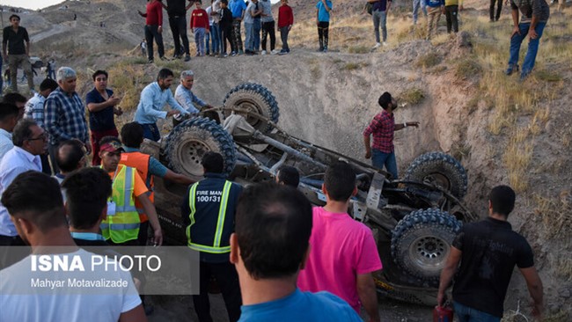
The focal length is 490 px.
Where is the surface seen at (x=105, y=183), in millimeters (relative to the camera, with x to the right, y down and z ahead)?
(-1118, 139, 3057)

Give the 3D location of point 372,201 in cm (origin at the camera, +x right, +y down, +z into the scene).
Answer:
(117, 54, 668)

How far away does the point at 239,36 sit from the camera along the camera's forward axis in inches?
584

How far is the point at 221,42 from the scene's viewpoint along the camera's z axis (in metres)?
14.6

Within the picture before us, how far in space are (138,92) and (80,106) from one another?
5888mm

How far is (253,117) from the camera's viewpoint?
7.76m

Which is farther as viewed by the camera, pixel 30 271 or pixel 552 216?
pixel 552 216

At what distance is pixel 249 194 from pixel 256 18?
528 inches

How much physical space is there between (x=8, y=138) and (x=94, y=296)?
334 cm

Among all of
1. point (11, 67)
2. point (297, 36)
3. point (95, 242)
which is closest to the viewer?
point (95, 242)

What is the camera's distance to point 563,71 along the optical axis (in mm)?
9859

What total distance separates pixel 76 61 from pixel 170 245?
1951 cm

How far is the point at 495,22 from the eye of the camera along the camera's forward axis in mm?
17344

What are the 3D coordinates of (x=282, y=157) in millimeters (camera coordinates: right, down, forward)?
(-58, -45, 7199)

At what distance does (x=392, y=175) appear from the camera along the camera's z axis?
7906mm

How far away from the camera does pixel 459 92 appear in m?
10.7

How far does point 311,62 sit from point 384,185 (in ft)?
23.0

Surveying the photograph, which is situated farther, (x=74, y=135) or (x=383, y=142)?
(x=383, y=142)

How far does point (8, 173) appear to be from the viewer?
14.0 feet

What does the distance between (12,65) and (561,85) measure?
497 inches

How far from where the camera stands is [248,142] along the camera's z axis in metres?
7.26

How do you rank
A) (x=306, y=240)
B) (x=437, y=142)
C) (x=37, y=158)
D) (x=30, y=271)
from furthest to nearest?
(x=437, y=142) > (x=37, y=158) > (x=30, y=271) > (x=306, y=240)

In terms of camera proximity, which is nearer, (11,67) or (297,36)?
(11,67)
